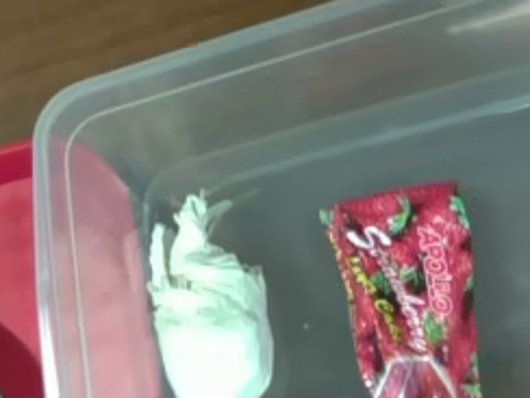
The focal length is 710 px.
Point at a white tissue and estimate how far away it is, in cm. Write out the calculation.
Position in the image: (205, 290)
Edge pixels: (154, 321), (265, 301)
Apparent size = √((265 − 154)² + (321 − 301)²) = 113 px
Physical size ≈ 4.5 cm
Depth = focal length × physical size / apparent size = 710 × 4.5 / 113 = 28.3 cm
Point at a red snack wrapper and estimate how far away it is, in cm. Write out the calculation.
Position in the image: (398, 233)
Edge pixels: (369, 389), (477, 364)
Apparent size = √((477 − 369)² + (389 − 364)²) = 111 px
Physical size ≈ 4.0 cm
Depth = focal length × physical size / apparent size = 710 × 4.0 / 111 = 25.6 cm
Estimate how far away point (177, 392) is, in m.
0.272
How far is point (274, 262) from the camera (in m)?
0.305
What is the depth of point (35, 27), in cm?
39.1
